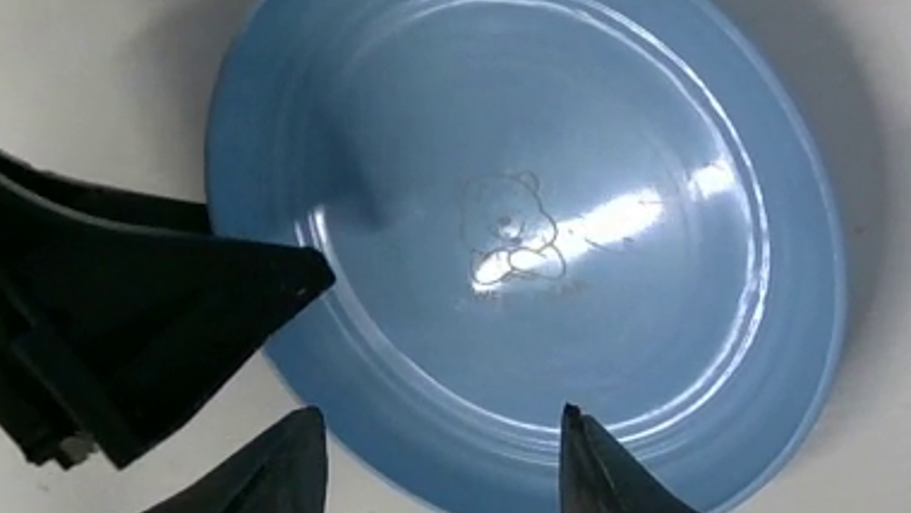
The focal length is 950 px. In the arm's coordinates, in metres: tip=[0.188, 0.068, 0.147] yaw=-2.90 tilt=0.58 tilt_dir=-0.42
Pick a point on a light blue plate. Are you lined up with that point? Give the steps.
Light blue plate: pixel (557, 180)
Going straight down, the gripper lands at: (695, 147)
Error right in the image ≈ -0.040 m
Error up in the image ≈ -0.017 m
Image right, in the arm's axes = (cos(yaw), sin(yaw)) = (cos(-2.90), sin(-2.90)) = (-0.971, -0.239)
Image up, in the arm's axes = (-sin(yaw), cos(yaw)) = (0.239, -0.971)
Move = error right * image right + error up * image up = -0.040 * (-0.971, -0.239) + (-0.017) * (0.239, -0.971) = (0.035, 0.026) m
Target = tip + move = (0.188, 0.068) + (0.035, 0.026) = (0.223, 0.094) m
Length of the move = sqrt(0.035^2 + 0.026^2) = 0.044 m
Lined up (within 0.02 m)? 0.044 >= 0.02, so no
